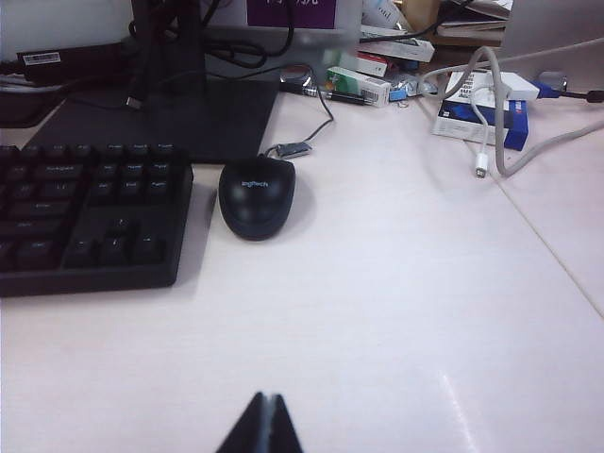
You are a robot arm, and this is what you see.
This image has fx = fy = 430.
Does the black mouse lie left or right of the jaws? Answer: Left.
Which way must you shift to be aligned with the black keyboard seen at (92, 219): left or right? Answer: Left.
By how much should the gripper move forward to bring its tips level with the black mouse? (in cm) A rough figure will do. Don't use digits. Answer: Twenty-four centimetres.
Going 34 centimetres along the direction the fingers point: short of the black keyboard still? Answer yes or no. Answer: No.
